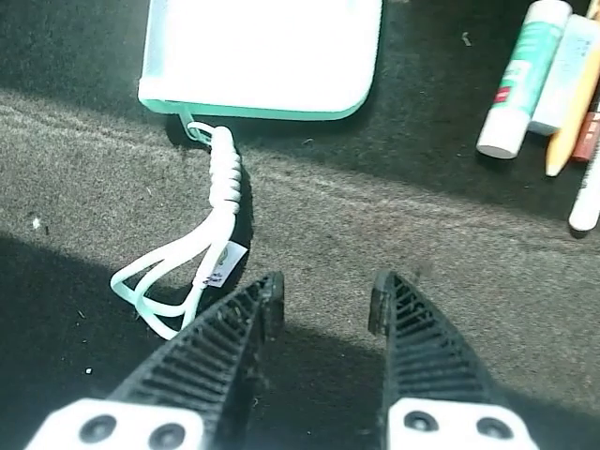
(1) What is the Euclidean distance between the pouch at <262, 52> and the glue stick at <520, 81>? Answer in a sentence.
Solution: It's about 6.0 in.
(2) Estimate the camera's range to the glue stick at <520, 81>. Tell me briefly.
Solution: 9.2 in, roughly.
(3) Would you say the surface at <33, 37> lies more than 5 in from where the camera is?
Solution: Yes
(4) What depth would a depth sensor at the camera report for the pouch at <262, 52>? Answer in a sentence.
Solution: The depth is 10.4 in.
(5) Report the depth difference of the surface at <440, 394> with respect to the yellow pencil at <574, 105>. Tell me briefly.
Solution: Something like -6.0 in.
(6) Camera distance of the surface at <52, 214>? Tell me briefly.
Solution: Around 10.6 in.
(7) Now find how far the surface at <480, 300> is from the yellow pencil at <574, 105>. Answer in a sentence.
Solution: That's roughly 4.8 in.
